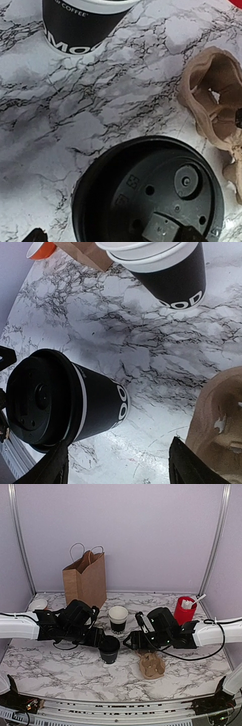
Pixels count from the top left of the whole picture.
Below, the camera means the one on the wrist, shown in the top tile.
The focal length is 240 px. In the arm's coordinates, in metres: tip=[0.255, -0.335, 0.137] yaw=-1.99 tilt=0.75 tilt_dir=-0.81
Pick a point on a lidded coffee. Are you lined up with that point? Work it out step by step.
Lidded coffee: at (147, 217)
Where the gripper would land if lowered vertically: (109, 236)
Offset right in the image ≈ 0.020 m
Offset up in the image ≈ 0.008 m
Image right, in the arm's axes = (cos(yaw), sin(yaw)) = (cos(-1.99), sin(-1.99)) = (-0.407, -0.913)
Image up, in the arm's axes = (-sin(yaw), cos(yaw)) = (0.913, -0.407)
Move = offset right * image right + offset up * image up = 0.020 * (-0.407, -0.913) + 0.008 * (0.913, -0.407) = (-0.001, -0.022) m
Target = tip + move = (0.255, -0.335) + (-0.001, -0.022) = (0.254, -0.357) m
Length of the move = sqrt((-0.001)^2 + (-0.022)^2) = 0.022 m
Lined up (within 0.02 m)? 0.022 >= 0.02, so no
